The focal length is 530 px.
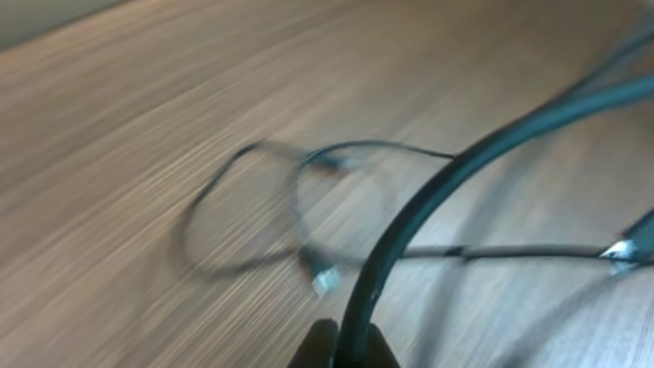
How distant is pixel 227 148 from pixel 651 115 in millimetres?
543

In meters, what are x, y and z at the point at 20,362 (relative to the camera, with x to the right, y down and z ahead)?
(-0.160, 0.093, 0.284)

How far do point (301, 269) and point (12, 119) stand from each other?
215mm

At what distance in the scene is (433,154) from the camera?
466mm

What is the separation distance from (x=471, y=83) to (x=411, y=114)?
99 millimetres

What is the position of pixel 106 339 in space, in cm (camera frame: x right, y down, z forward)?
(-12.4, 8.7, 30.3)

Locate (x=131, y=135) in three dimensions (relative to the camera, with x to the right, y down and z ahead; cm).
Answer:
(-13.6, -3.4, 37.3)

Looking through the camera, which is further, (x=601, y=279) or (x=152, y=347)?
(x=601, y=279)

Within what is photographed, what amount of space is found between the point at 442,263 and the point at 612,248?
0.195 metres

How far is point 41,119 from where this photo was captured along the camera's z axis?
1.166 ft

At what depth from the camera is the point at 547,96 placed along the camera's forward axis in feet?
1.897

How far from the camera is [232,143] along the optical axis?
0.398m

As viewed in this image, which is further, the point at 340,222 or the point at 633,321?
the point at 633,321

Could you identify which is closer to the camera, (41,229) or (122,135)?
(41,229)

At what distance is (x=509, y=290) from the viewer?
1.376ft

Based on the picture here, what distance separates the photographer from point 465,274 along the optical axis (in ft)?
1.352

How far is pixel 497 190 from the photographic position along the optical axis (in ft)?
1.548

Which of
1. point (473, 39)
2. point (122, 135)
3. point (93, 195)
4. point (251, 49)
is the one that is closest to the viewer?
point (93, 195)

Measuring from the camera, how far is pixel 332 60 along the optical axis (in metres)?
0.482

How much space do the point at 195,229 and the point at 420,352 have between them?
0.175 meters

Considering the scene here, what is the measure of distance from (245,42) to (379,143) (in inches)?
5.73

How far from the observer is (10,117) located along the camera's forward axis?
348 mm

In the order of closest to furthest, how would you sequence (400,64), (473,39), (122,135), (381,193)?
(122,135) → (381,193) → (400,64) → (473,39)
